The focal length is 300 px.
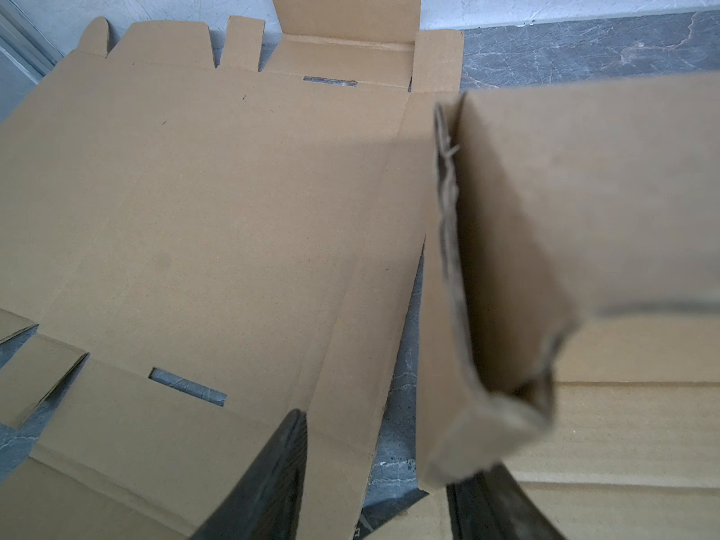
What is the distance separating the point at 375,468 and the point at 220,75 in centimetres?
36.4

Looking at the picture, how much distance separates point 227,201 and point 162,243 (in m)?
0.058

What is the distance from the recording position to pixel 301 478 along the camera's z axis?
3.60 inches

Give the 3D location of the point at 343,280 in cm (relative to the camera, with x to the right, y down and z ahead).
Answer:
(-1.1, 0.6, 21.1)

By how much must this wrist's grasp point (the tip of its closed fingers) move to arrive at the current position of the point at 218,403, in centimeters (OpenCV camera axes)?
(-9.0, 2.9, 9.7)

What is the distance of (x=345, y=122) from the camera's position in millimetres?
269

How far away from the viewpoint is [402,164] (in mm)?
242

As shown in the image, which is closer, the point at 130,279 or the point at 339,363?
the point at 339,363

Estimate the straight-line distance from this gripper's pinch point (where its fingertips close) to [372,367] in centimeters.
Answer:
9.2

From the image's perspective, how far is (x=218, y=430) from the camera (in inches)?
7.36

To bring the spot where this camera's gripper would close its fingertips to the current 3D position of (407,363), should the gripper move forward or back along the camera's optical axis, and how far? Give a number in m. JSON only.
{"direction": "forward", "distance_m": 0.090}

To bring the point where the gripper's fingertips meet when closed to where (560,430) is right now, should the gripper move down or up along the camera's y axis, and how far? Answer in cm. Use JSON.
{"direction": "down", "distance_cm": 3.4}

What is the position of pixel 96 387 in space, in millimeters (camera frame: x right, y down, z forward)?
(-171, 71, 209)

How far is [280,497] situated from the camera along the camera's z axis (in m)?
0.071

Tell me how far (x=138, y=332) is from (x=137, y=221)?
92 millimetres

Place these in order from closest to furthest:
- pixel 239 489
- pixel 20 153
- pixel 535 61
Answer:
pixel 239 489
pixel 535 61
pixel 20 153

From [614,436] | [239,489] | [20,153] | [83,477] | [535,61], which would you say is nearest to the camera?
[239,489]

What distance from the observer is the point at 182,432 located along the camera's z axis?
7.46 inches

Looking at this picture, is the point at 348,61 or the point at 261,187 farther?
the point at 348,61

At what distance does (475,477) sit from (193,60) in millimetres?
418

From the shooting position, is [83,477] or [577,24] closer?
[83,477]

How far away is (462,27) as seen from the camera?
12.26 inches

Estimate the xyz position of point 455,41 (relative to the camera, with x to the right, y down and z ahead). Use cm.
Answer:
(8.4, -18.8, 25.4)

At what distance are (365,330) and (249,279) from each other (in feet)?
0.303

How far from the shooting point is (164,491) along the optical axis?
0.582 feet

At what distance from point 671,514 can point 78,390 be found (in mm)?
342

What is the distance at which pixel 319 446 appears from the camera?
176 millimetres
